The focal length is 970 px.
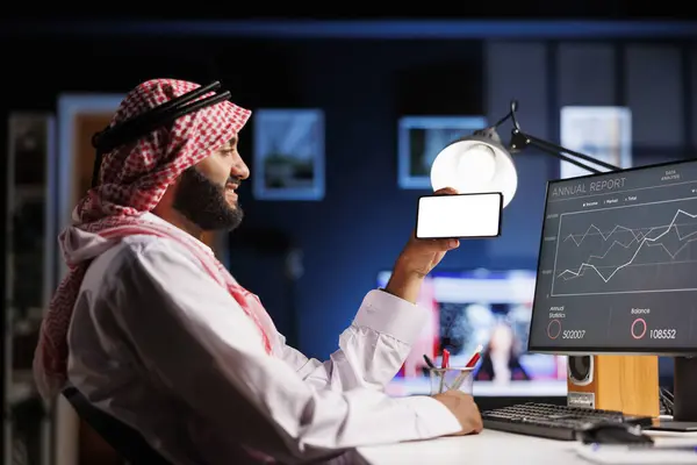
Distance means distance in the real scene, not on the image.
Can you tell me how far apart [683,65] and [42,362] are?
4.74 metres

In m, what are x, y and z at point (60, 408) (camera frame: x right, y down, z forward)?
(-1.53, 0.94, 5.14)

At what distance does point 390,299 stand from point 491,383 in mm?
2913

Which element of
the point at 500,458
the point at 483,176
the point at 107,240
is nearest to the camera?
the point at 500,458

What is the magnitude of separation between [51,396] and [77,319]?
0.88 ft

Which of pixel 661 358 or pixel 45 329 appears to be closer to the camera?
pixel 45 329

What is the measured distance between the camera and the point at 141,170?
5.98ft

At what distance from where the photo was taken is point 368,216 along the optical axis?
5523 mm

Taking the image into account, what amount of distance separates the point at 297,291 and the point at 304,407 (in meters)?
4.04

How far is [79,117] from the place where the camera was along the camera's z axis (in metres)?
5.61

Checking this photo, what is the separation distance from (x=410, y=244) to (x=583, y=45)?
3.81 metres

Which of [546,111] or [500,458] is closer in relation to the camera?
[500,458]

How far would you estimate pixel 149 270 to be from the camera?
153 centimetres

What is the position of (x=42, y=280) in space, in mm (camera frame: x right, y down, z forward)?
(-1645, 259, 5199)

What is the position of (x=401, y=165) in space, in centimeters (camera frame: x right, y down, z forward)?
(30, -38, 552)

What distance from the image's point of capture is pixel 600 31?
217 inches

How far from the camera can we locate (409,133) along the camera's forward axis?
5.52 metres

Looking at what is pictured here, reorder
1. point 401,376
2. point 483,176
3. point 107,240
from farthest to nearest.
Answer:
point 401,376 → point 483,176 → point 107,240

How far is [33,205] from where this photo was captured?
532cm

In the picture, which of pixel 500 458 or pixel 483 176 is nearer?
pixel 500 458

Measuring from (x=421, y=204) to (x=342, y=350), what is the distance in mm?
448

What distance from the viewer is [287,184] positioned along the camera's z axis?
550 centimetres

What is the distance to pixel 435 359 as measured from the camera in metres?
4.86
